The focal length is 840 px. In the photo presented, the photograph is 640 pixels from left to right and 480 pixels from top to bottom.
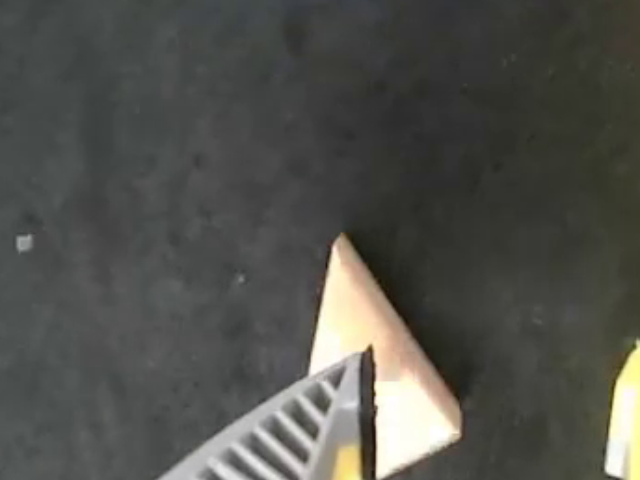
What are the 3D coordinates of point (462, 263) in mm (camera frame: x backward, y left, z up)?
(-128, -22, -4)

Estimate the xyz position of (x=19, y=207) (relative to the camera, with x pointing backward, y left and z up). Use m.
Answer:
(-0.136, 0.046, 0.005)

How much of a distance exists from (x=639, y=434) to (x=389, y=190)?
49 mm

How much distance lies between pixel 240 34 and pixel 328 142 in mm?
19

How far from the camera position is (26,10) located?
12.6cm

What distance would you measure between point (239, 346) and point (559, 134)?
60 millimetres

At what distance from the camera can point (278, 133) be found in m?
0.126

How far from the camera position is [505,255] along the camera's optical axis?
0.414 feet

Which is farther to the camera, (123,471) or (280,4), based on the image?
(123,471)

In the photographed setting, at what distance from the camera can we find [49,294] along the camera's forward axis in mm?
140

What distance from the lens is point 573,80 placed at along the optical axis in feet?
0.384

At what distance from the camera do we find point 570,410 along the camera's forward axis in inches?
5.20

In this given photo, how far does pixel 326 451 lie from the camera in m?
0.103

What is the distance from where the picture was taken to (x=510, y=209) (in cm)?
12.4

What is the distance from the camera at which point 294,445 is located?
0.346 ft

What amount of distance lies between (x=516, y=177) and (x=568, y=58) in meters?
0.018

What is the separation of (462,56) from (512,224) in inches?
1.02

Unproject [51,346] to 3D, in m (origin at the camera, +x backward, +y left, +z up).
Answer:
(-0.142, 0.043, -0.017)

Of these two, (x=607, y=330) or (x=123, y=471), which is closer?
(x=607, y=330)
